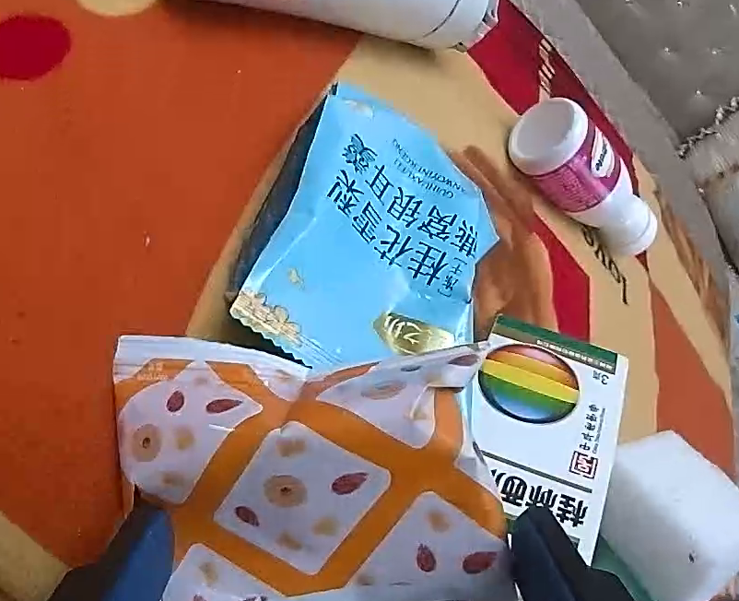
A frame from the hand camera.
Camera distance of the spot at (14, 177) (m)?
about 0.125 meters
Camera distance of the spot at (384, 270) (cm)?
about 16.2 centimeters
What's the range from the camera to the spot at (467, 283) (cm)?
about 17.1 centimeters
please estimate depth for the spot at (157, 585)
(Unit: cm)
about 9.2 centimeters
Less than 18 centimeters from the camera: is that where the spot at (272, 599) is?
yes
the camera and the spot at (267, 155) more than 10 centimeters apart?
yes
